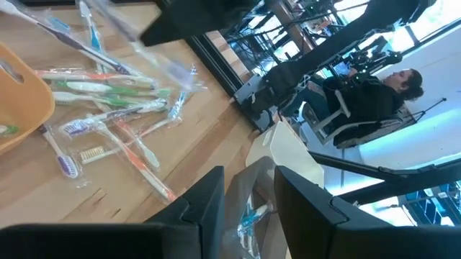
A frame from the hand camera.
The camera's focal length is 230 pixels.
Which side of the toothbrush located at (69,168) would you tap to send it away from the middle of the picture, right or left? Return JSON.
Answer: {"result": "right"}
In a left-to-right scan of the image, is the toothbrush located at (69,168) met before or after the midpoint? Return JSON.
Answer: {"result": "before"}
